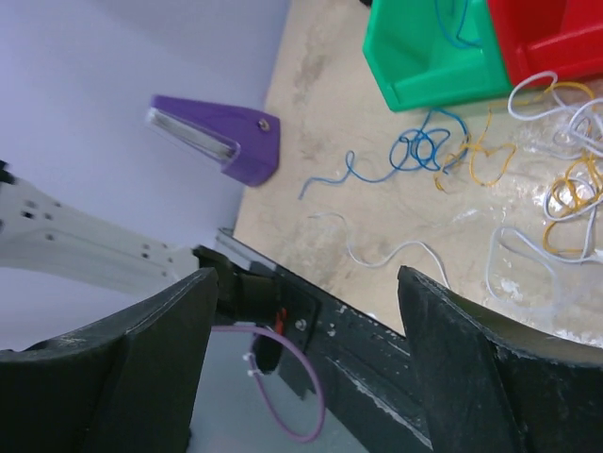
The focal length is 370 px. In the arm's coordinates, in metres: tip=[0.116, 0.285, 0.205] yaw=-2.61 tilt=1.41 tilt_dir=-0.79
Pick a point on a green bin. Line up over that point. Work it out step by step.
Green bin: pixel (469, 73)
Going straight down, the gripper lands at: (547, 318)
Gap right in the image ≈ 0.011 m, ignoring height (the point only appears left of the landing spot because of the viewpoint)
Gap up in the image ≈ 0.177 m
Image right, in the arm's axes = (cos(yaw), sin(yaw)) = (cos(-2.61), sin(-2.61)) = (-0.862, -0.507)
Image up, in the arm's axes = (-sin(yaw), cos(yaw)) = (0.507, -0.862)
Move = gap right × image right + gap up × image up = 0.011 × (-0.862, -0.507) + 0.177 × (0.507, -0.862) = (0.080, -0.158) m
Goal = tip + move = (0.116, 0.285) + (0.080, -0.158) = (0.196, 0.127) m
Length of the move = √(0.080² + (-0.158)²) = 0.177 m
Lined up before moving (within 0.02 m)? 0.177 ≥ 0.02, so no
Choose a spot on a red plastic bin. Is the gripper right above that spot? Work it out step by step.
Red plastic bin: pixel (530, 51)
Going straight down, the gripper lands at: (547, 318)
Gap right in the image ≈ 0.054 m, ignoring height (the point only appears left of the landing spot because of the viewpoint)
Gap up in the image ≈ 0.159 m
Image right, in the arm's axes = (cos(yaw), sin(yaw)) = (cos(-2.61), sin(-2.61)) = (-0.862, -0.507)
Image up, in the arm's axes = (-sin(yaw), cos(yaw)) = (0.507, -0.862)
Move = gap right × image right + gap up × image up = 0.054 × (-0.862, -0.507) + 0.159 × (0.507, -0.862) = (0.034, -0.164) m
Goal = tip + move = (0.116, 0.285) + (0.034, -0.164) = (0.150, 0.121) m
Length of the move = √(0.034² + (-0.164)²) = 0.167 m
Lined up (within 0.02 m)? 0.167 ≥ 0.02, so no
